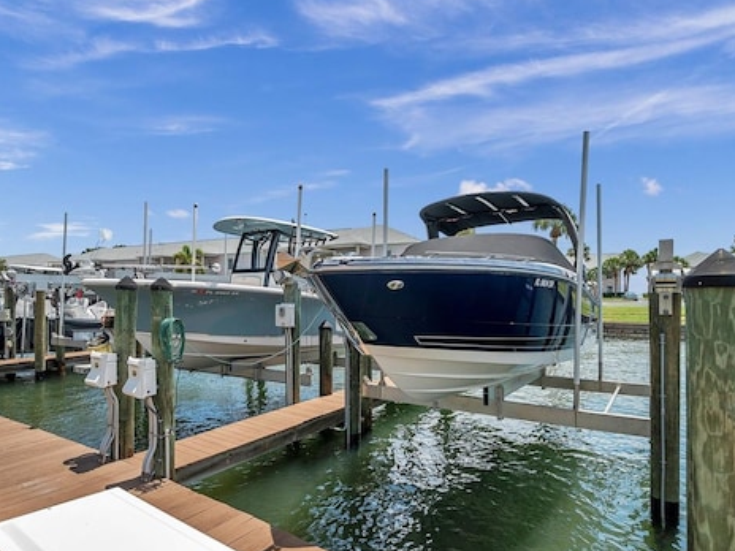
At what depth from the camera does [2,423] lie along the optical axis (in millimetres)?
6134

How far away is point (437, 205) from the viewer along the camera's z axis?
28.0 ft

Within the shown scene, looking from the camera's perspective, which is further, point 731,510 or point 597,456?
point 597,456

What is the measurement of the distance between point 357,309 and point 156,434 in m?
2.54

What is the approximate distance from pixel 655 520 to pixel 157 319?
17.8 feet

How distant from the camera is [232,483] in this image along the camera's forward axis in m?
6.75

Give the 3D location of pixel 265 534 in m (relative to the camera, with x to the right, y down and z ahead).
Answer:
(-0.72, 1.83, 3.63)

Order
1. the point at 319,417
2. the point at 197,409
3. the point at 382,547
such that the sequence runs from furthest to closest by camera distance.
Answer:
the point at 197,409
the point at 319,417
the point at 382,547

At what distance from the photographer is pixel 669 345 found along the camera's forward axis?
5646 mm

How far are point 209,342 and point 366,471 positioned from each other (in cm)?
432

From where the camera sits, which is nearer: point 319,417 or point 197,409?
point 319,417

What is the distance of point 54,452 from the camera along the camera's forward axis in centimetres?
510

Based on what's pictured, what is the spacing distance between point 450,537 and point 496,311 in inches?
94.5

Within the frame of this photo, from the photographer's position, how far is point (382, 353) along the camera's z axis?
619 centimetres

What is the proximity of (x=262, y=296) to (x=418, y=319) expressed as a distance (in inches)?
208

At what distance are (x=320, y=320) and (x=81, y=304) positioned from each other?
42.9ft

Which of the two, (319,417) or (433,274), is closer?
(433,274)

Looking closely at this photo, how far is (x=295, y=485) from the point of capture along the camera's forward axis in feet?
22.4

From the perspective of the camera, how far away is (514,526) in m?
5.78

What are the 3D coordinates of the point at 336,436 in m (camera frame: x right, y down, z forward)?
(-0.54, 2.75, 8.93)

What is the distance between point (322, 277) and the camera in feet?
20.0

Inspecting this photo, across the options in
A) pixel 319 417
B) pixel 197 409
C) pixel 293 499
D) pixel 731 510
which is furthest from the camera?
pixel 197 409

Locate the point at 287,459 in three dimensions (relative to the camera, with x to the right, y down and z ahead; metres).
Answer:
(-1.22, 2.79, 7.83)
